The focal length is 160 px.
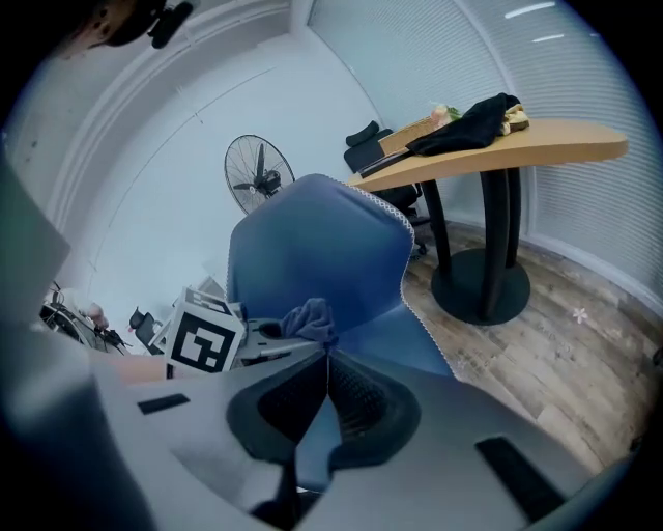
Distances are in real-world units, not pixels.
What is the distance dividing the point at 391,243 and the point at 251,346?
0.913 feet

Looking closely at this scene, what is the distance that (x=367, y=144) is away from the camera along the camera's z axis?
1151 millimetres

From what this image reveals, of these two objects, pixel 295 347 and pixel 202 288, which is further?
pixel 202 288

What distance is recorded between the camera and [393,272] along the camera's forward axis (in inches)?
13.14

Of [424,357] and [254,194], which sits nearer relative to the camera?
[424,357]

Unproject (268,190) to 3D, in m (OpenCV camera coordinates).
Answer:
(-0.479, -0.614, 1.061)

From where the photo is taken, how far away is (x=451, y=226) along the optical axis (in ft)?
3.633

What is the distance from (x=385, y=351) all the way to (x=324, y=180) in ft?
1.300

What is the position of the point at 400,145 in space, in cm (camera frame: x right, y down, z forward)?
(29.4, -54.3, 53.8)

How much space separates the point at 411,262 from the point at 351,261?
93.1cm

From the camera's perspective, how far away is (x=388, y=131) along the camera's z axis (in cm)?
102.1

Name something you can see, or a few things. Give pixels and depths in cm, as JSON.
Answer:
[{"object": "cloth", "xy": [308, 317], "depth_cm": 21.3}, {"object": "chair", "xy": [321, 263], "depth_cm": 33.0}]

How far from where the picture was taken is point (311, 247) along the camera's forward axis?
32.1 centimetres

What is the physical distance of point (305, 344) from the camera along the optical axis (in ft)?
0.620

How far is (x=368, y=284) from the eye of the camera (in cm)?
35.0

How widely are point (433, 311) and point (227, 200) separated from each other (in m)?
1.783

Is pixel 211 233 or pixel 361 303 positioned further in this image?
pixel 211 233

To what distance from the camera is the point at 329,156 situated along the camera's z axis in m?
1.273
